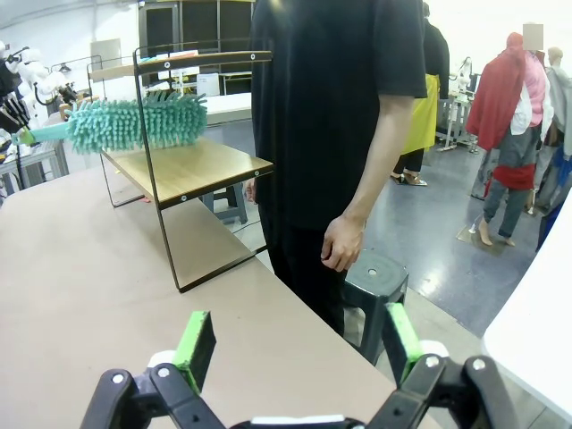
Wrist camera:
Is the spot at pixel (510, 170) nearer the camera than the spot at pixel (282, 114) is? Answer: no
Is the spot at pixel (452, 152) nearer the camera than the spot at pixel (314, 399) is? Answer: no
Is the spot at pixel (34, 40) nearer the camera than the spot at pixel (420, 137) is? Answer: no
Find the depth of the spot at pixel (486, 385). Reply in plain English. Answer: The distance between the lens and the spot at pixel (486, 385) is 0.08 m.
How far would I have to move to get from the spot at pixel (314, 399) to the spot at pixel (420, 137) in a straight line? Reply in plain English. Answer: The real-world distance between the spot at pixel (314, 399) and the spot at pixel (420, 137) is approximately 2.84 m.
Using depth, how far is the spot at pixel (510, 170) from the spot at pixel (282, 114)? Reply in plain English. Answer: The spot at pixel (510, 170) and the spot at pixel (282, 114) sit about 1.89 m from each other.
How far is the spot at pixel (486, 385) located from the spot at pixel (34, 40)? Reply in plain English. Answer: The real-world distance between the spot at pixel (486, 385) and the spot at pixel (34, 40) is approximately 7.27 m.
